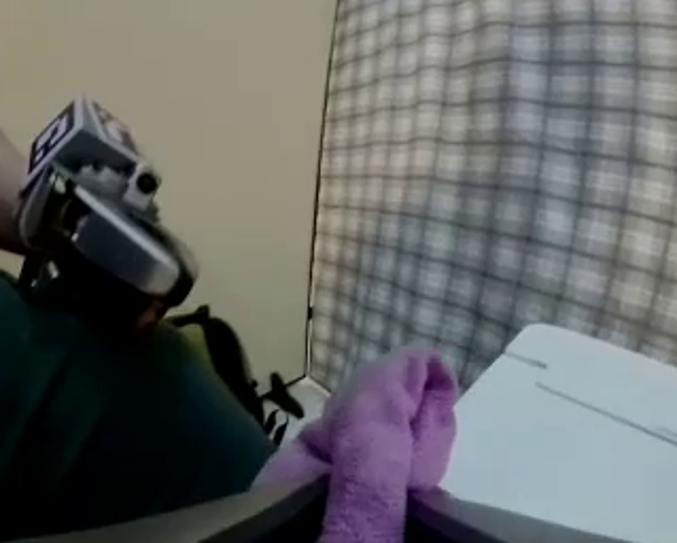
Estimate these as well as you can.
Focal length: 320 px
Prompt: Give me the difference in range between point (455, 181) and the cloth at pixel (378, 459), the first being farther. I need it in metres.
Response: 0.536 metres

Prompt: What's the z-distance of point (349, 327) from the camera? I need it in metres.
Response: 0.895 metres

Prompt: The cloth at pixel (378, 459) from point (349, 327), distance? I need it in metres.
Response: 0.814 metres

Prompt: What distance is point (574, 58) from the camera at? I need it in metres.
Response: 0.432 metres

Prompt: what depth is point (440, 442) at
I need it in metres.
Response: 0.099 metres

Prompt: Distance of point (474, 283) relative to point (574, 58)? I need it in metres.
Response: 0.456 metres

